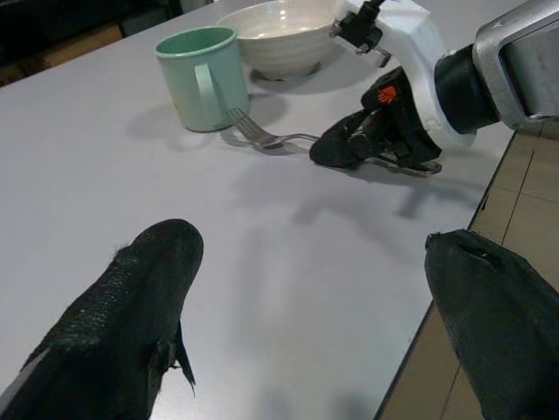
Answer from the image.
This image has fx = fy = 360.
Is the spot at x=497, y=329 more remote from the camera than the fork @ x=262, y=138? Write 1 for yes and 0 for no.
0
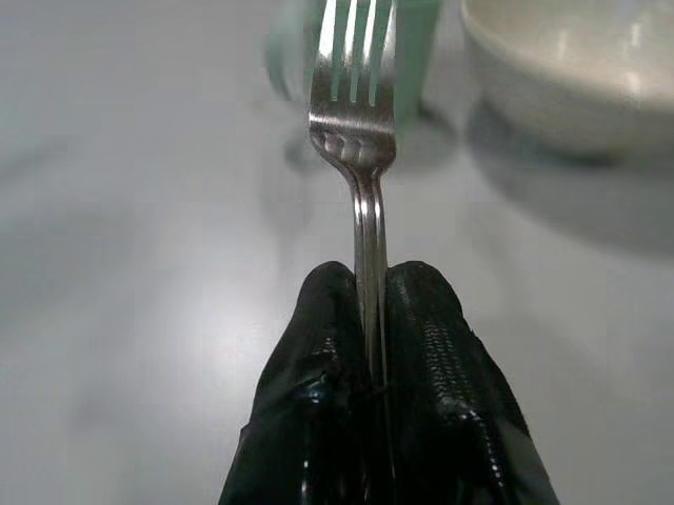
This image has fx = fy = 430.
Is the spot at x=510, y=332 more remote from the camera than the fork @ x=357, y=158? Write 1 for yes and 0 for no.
1
